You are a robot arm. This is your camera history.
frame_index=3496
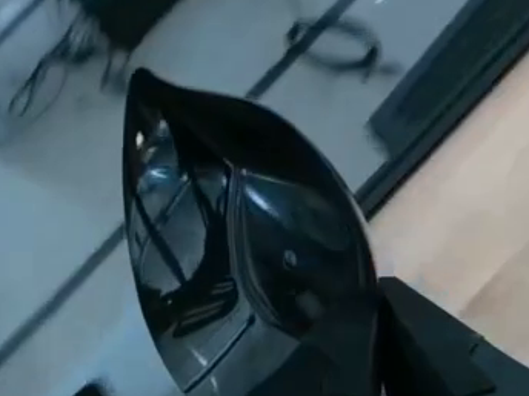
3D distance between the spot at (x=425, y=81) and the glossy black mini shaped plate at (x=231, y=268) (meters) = 0.75
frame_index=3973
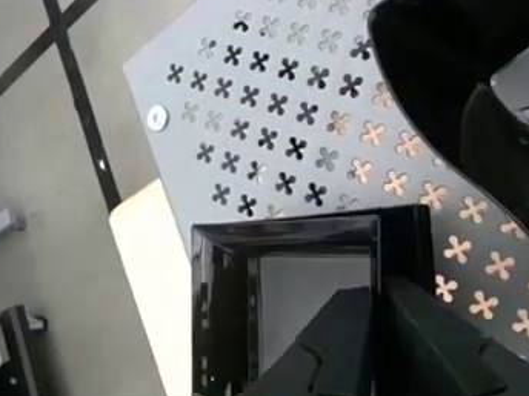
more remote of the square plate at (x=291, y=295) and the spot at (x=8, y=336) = spot at (x=8, y=336)
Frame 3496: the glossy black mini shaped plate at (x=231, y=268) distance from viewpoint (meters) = 0.13
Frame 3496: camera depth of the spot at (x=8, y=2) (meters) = 2.39
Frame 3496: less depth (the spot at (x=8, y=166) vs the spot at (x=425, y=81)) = spot at (x=425, y=81)
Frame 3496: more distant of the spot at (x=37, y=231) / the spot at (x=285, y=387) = spot at (x=37, y=231)
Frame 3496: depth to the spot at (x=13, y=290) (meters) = 2.00
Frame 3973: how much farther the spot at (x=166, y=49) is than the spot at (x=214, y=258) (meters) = 0.06
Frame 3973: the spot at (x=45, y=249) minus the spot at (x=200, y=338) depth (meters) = 1.56
